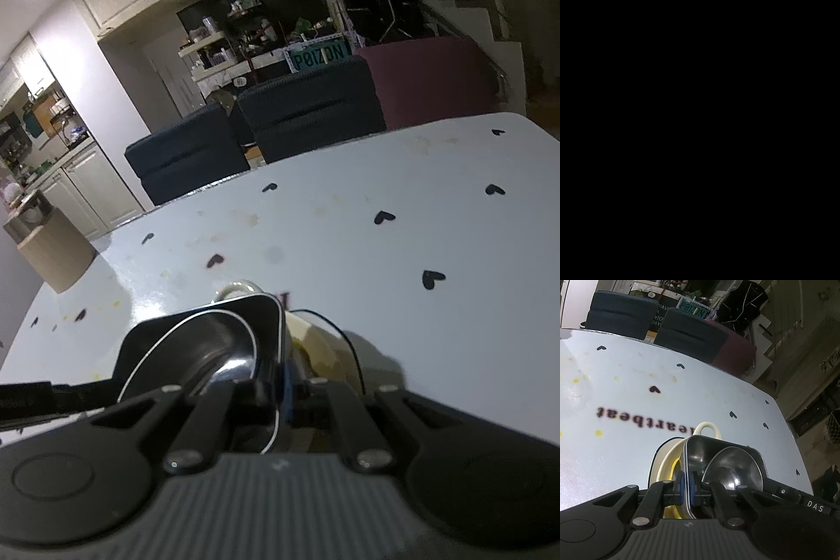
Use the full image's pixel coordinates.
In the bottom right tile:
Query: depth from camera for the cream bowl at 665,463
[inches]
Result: It's 7.2 in away.
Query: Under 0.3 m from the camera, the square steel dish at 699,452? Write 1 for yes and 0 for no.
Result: 1
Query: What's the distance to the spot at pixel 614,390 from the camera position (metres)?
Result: Looks like 0.317 m.
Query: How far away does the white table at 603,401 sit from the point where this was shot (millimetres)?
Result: I'd estimate 285 mm.
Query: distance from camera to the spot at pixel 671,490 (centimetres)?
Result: The camera is 10.4 cm from the spot at pixel 671,490.
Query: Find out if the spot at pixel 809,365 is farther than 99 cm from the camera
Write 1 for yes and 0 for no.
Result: 1
